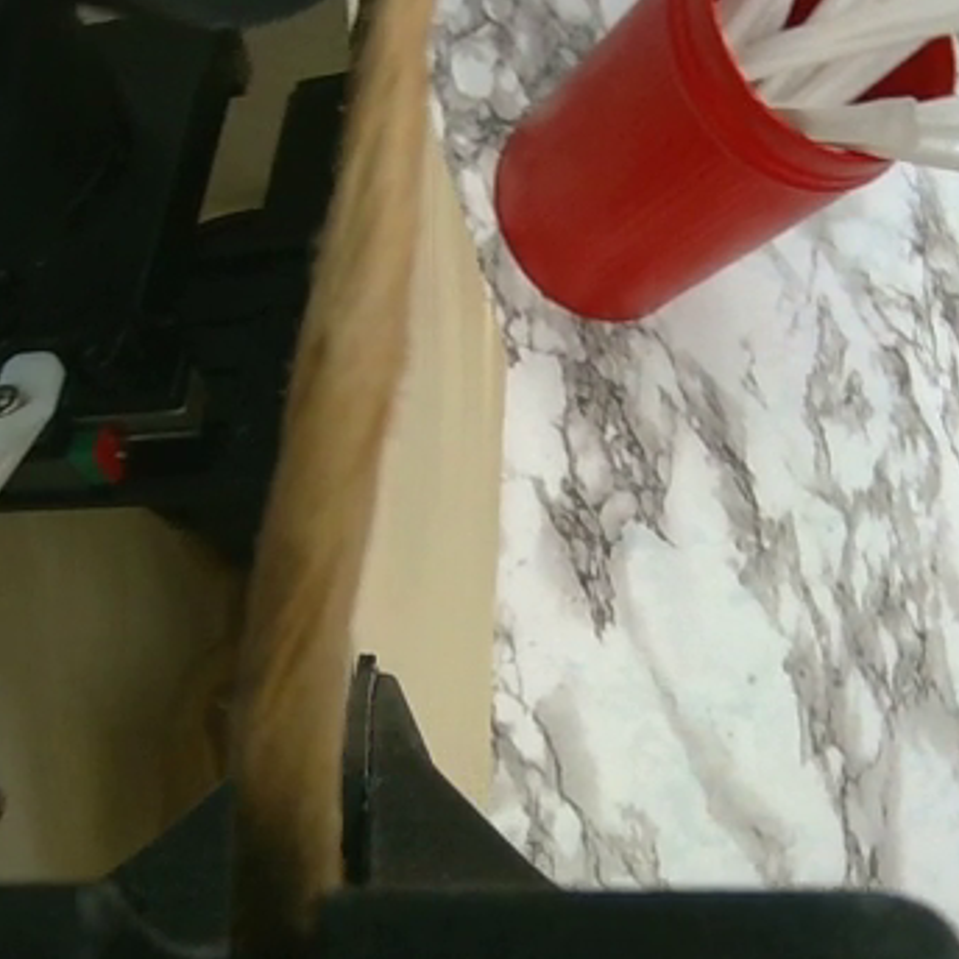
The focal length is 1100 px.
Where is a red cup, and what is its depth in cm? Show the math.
Pixel: (650, 174)
Edges: (627, 18), (761, 243)
Apparent span = √((761 - 627)² + (243 - 18)²) = 262 px
Real span ≈ 9.7 cm
Distance = focal length × real span / apparent span = 1100 × 9.7 / 262 = 40.7 cm
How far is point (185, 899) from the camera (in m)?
0.075
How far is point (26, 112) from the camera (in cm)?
15.0
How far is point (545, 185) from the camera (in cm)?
45.1
